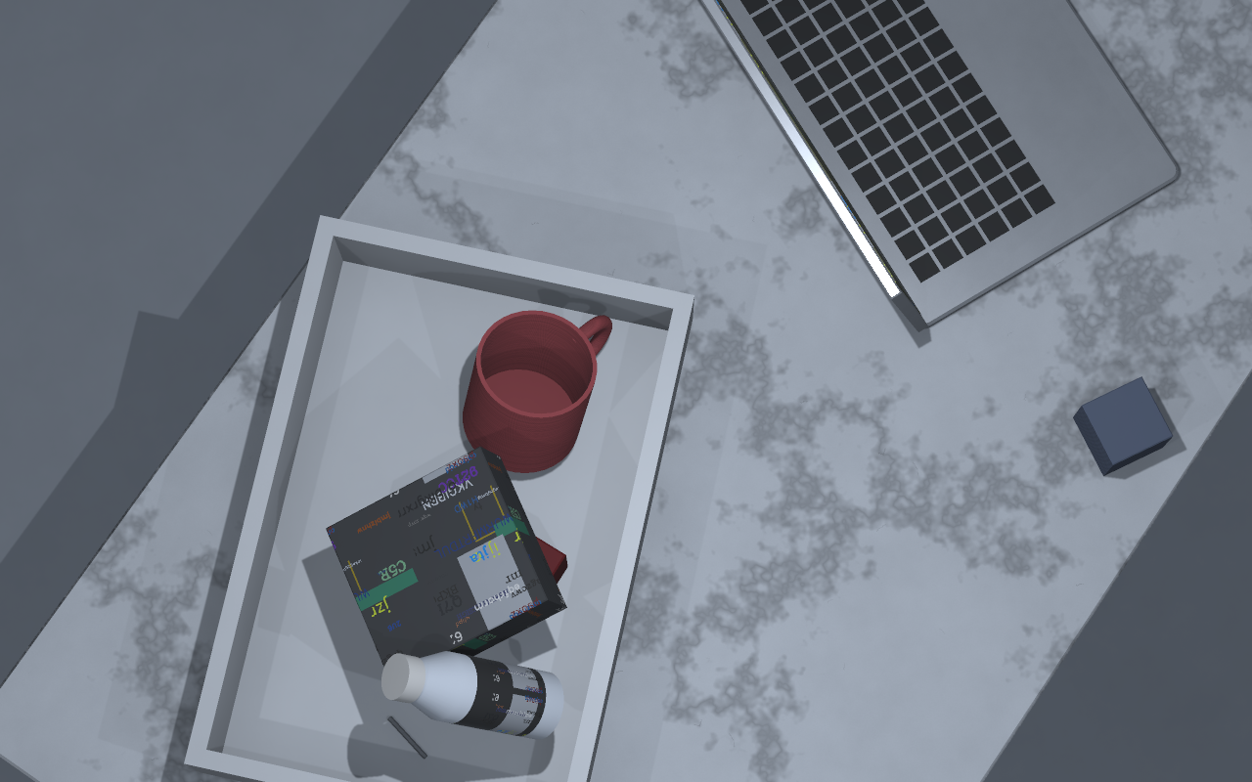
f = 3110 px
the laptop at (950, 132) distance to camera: 7.2 feet
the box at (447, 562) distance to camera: 6.6 feet
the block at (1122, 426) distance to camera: 6.9 feet
